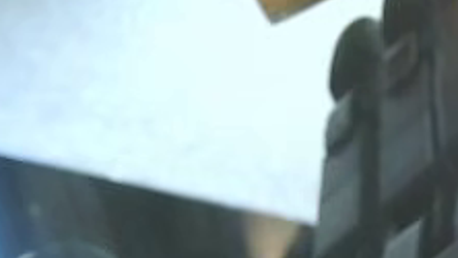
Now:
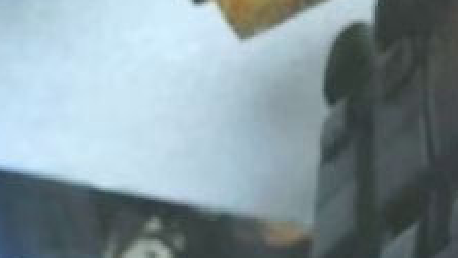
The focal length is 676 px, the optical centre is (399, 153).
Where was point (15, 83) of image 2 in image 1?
[32, 67]
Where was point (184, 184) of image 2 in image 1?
[197, 171]
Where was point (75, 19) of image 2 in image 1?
[93, 3]
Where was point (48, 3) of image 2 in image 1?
out of view
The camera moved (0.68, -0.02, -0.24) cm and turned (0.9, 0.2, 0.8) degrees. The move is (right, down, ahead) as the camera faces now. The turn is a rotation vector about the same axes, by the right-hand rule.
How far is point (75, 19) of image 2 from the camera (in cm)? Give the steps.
Same point in image 1: (93, 3)
Lens distortion: small
With the camera's turn undone = (93, 3) rotated by (-0.9, -0.2, -0.8) degrees = (89, 18)
Disparity in x = 89 - 75 = 14 px
Pixels from centre = 89 - 399 = -310 px
Depth = (focal length * move right - pixels from centre * move ahead) / disparity = (676 * 0.68 - (-310) * (-0.24)) / 14 = (459.68 - 74.4) / 14 = 385.28 / 14 = 27.5 cm
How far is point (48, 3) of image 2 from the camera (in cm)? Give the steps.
Same point in image 1: out of view, so can't triangulate
Depth by eye: about 25.5 cm
